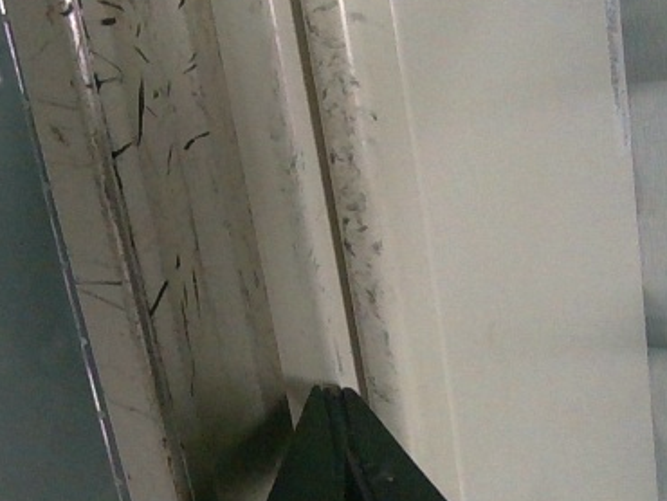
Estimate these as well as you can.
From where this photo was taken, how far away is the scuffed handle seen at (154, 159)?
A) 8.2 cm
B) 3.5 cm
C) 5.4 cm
A)
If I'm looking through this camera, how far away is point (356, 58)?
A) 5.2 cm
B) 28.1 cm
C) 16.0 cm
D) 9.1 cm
D)
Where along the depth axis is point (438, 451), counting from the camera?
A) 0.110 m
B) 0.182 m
A)
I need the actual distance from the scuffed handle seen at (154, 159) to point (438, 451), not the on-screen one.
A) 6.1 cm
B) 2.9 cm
A)
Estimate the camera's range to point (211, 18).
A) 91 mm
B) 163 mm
A)
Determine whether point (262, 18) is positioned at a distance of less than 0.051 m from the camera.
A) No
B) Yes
A)
